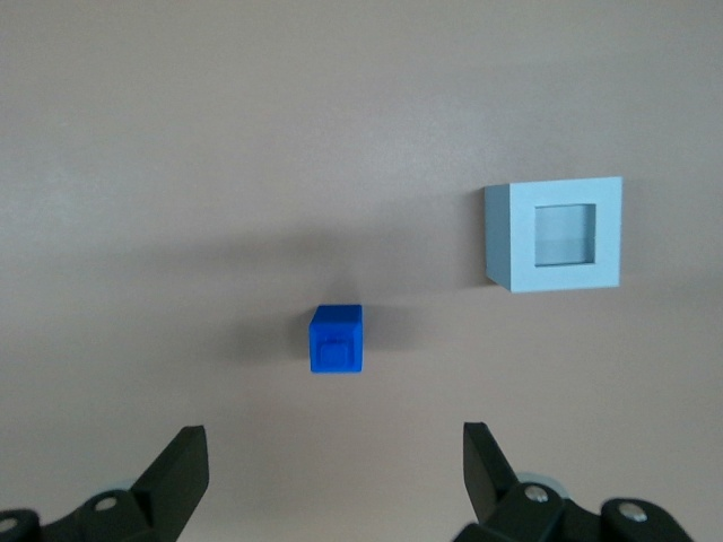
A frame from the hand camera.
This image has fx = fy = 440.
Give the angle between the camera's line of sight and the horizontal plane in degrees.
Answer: 81 deg
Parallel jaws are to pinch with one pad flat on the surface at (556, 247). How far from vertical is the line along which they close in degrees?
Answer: 1 deg
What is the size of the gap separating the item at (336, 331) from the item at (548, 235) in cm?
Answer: 12.1 centimetres
